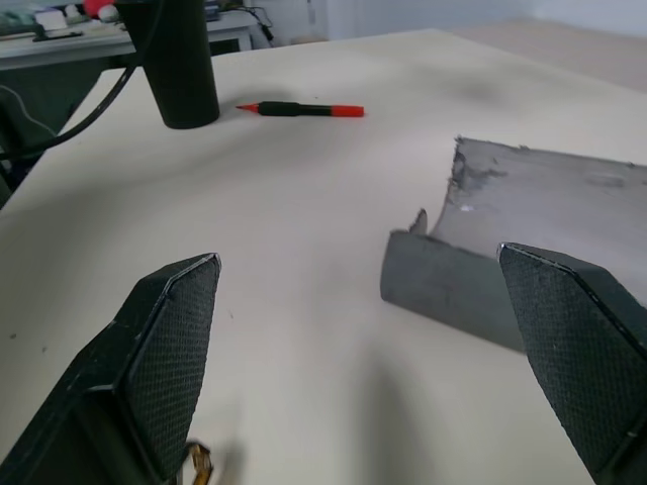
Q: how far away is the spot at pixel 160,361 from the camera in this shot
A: The range from the camera to the spot at pixel 160,361 is 65 mm.
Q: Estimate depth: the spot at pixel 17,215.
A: The distance between the lens and the spot at pixel 17,215 is 301 mm.
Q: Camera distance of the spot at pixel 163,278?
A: The z-distance from the camera to the spot at pixel 163,278 is 76 mm.
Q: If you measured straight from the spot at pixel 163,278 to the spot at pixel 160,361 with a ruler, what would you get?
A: The vector from the spot at pixel 163,278 to the spot at pixel 160,361 has a length of 17 mm.
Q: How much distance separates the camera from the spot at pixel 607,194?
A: The spot at pixel 607,194 lies at roughly 219 mm from the camera.
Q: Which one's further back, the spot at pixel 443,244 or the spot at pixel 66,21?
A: Of the spot at pixel 443,244 and the spot at pixel 66,21, the more distant from the viewpoint is the spot at pixel 66,21.
